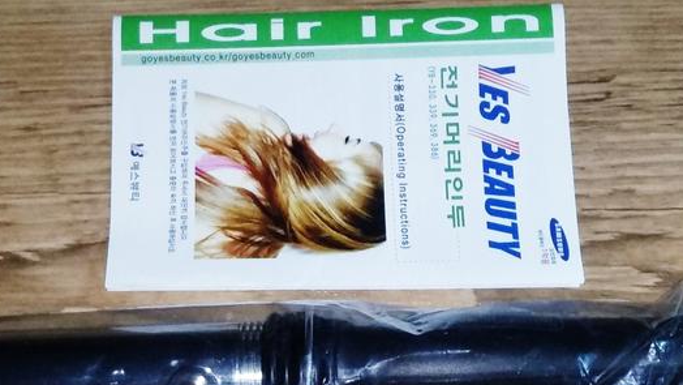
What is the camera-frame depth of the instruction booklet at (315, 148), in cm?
37.1
